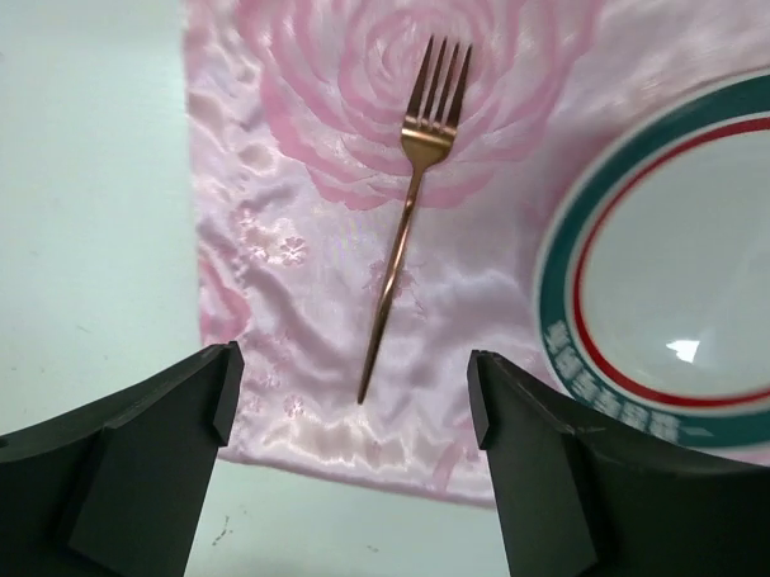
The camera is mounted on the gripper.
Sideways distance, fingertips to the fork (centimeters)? 2.3 cm right, roughly.
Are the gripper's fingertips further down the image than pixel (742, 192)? Yes.
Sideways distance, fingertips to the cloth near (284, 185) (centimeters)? 4.2 cm left, roughly.
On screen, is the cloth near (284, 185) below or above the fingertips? In the picture, the cloth near (284, 185) is above the fingertips.
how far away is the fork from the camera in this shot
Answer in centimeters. Approximately 27.2 cm.
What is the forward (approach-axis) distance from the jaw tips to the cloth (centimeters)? 13.8 cm ahead.
